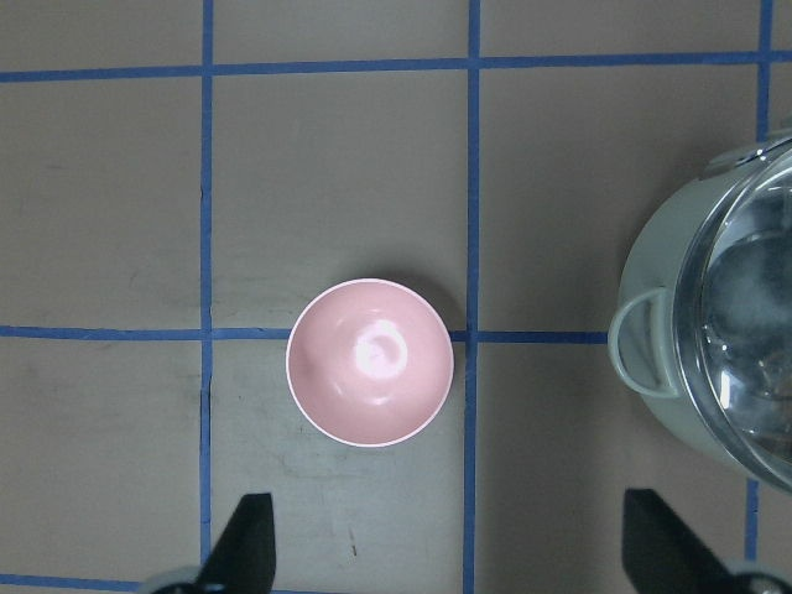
Would the hand remain short of the lid at (733, 337) following a 400 mm forward move along its axis? (Y/N)
Answer:
N
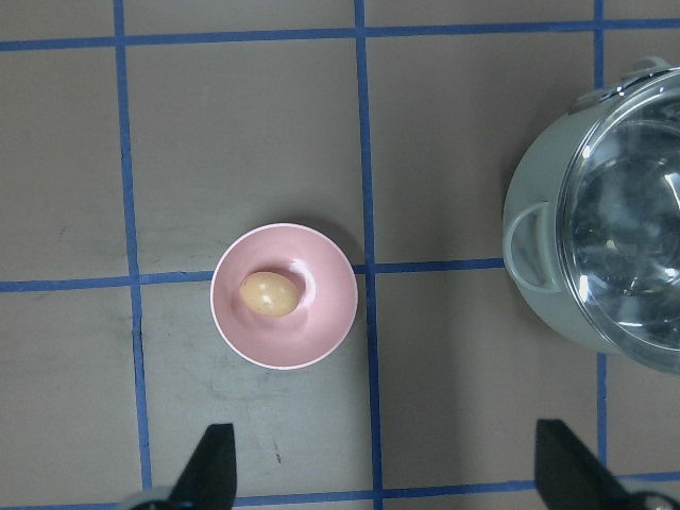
Would the hand remain short of the small pink bowl at (287, 342) following a 700 mm forward move along its axis? (Y/N)
Answer:
N
